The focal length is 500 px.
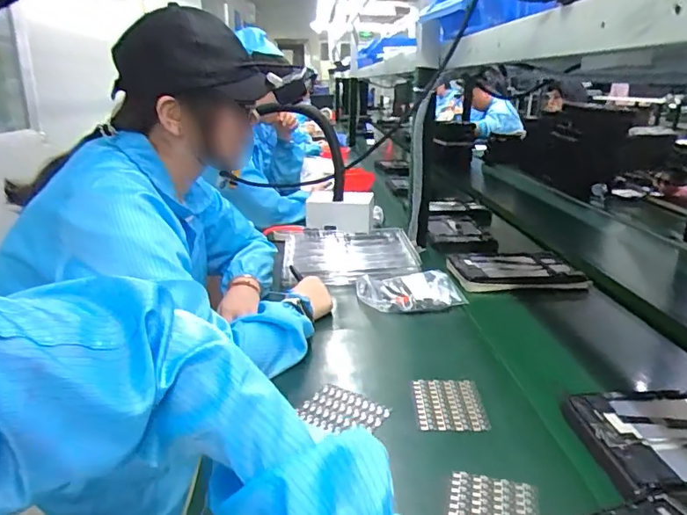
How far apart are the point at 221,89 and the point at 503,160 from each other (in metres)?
1.906

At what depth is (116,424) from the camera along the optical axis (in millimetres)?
301

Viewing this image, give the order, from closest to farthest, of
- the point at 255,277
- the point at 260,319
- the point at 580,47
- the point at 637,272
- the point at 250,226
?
the point at 580,47 → the point at 260,319 → the point at 255,277 → the point at 250,226 → the point at 637,272

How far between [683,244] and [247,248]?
1.014m

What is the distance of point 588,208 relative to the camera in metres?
1.627

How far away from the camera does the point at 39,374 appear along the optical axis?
0.273m

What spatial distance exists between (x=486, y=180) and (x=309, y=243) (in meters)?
1.372

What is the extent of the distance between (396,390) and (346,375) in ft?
0.239

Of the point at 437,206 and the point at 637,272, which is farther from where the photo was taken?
the point at 437,206

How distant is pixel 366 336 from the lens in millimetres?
783

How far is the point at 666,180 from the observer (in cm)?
167.4

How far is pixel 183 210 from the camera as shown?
0.760 meters

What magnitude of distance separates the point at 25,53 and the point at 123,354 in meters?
1.897

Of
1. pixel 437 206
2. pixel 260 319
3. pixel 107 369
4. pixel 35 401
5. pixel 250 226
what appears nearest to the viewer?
pixel 35 401

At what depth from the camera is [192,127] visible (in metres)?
0.780

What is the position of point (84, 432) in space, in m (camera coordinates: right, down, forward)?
(-0.149, 0.101, 0.289)

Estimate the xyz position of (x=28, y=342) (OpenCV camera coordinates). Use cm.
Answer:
(-17.4, 4.7, 27.8)

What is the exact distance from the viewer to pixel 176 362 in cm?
35.5

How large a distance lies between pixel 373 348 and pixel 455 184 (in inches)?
50.63

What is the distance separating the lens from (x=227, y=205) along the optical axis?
1.004m

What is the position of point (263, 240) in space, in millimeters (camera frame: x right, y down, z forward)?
(-165, -35, 1039)

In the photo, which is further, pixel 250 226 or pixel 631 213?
pixel 631 213

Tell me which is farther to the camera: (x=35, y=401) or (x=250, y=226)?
(x=250, y=226)
